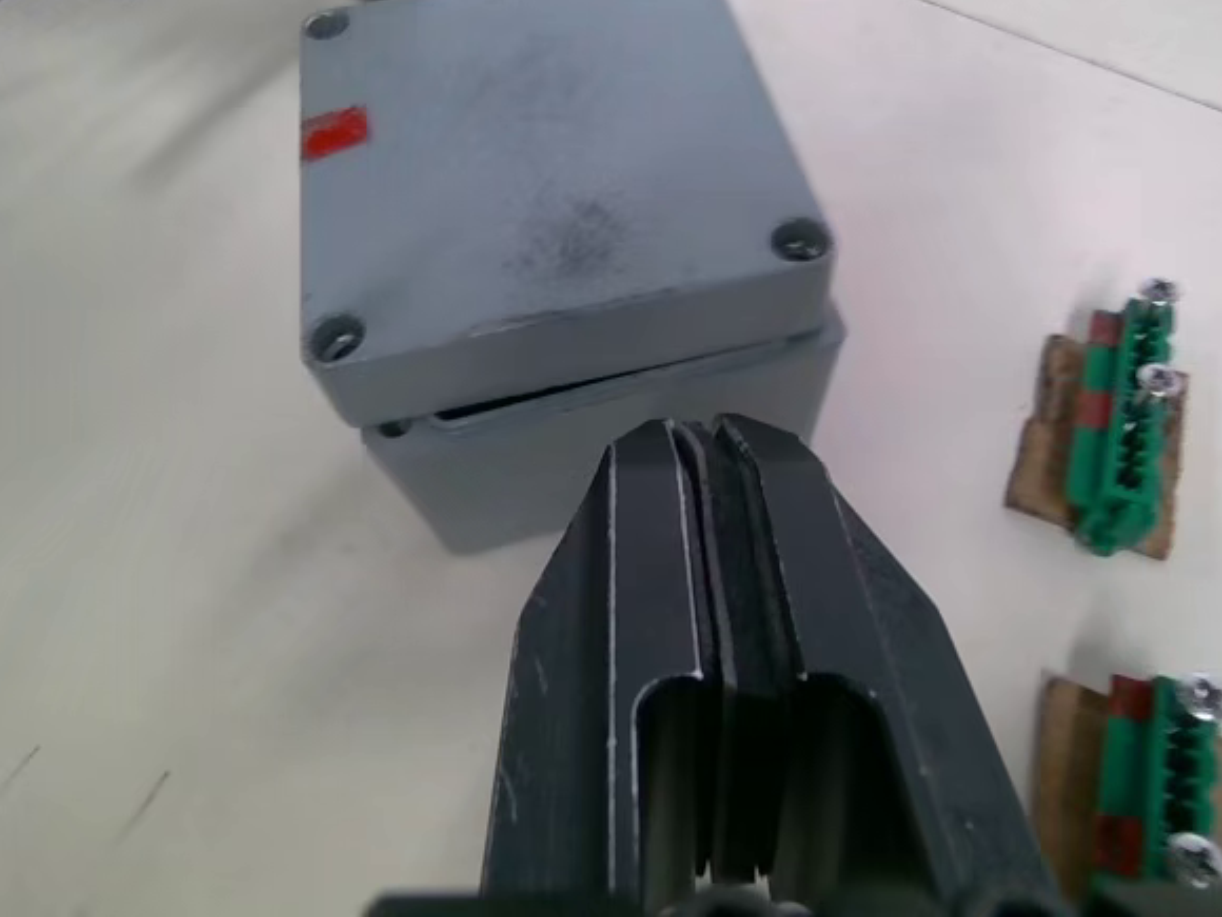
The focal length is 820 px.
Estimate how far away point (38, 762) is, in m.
0.140
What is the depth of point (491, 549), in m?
0.150
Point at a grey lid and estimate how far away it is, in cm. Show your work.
Pixel: (553, 180)
Edges: (304, 228), (781, 129)
Apparent size = sqrt((781 - 304)^2 + (228 - 129)^2) = 487 px
Actual size ≈ 6.7 cm
Distance from the camera = focal length * actual size / apparent size = 820 * 6.7 / 487 = 11.3 cm
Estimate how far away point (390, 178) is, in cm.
11.5
